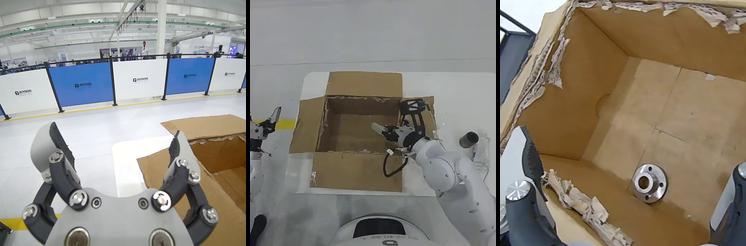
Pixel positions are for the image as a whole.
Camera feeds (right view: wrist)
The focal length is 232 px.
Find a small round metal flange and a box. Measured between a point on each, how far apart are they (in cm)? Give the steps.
Small round metal flange: pixel (649, 184), depth ≈ 33.2 cm
Box: pixel (695, 54), depth ≈ 30.7 cm
Difference in the image plane ≈ 19.1 cm
Depth difference = 33.2 - 30.7 = 2.5 cm
Total distance = sqrt(difference in the image plane^2 + depth difference^2) = sqrt(19.1^2 + 2.5^2) = 19.3 cm
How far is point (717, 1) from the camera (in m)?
0.202
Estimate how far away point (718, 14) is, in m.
0.209
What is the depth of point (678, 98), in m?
0.367
